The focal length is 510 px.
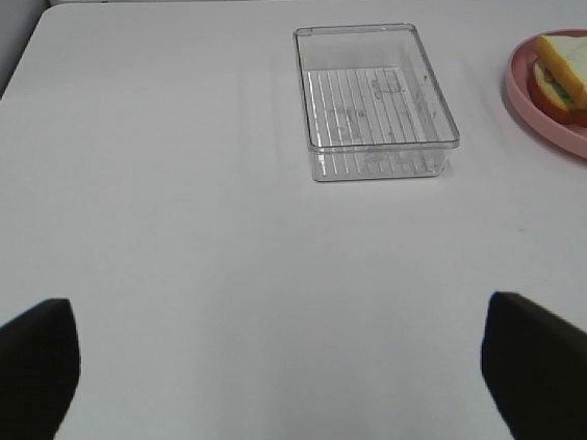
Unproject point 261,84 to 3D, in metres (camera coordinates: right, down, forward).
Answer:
(-0.036, -0.152, 0.569)

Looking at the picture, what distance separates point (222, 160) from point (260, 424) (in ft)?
0.816

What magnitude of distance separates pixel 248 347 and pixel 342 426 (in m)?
0.084

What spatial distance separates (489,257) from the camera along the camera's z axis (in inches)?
17.08

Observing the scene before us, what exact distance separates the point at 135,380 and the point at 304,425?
12.0 cm

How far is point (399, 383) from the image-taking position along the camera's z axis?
36.5 centimetres

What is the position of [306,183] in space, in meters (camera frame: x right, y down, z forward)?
(0.012, -0.034, 0.481)

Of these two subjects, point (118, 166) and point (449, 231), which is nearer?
point (449, 231)

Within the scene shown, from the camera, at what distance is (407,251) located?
435 millimetres

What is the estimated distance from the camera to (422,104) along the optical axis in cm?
52.7

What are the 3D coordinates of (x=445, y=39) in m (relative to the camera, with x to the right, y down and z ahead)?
(0.187, -0.223, 0.631)

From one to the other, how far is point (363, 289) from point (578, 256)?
0.183m

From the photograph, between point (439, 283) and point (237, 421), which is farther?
point (439, 283)

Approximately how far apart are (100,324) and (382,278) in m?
0.220

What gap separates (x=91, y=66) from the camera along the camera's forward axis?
58.3 cm

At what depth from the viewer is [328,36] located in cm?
55.9

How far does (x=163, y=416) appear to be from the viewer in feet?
1.140

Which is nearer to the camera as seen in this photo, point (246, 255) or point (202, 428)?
point (202, 428)

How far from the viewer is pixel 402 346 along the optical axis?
38.2 centimetres

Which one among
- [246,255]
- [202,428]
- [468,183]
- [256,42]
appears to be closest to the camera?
[202,428]

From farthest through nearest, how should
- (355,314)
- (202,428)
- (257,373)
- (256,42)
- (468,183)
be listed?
(256,42)
(468,183)
(355,314)
(257,373)
(202,428)

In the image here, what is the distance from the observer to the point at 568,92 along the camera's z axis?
0.512 metres

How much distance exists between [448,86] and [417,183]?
0.512 feet
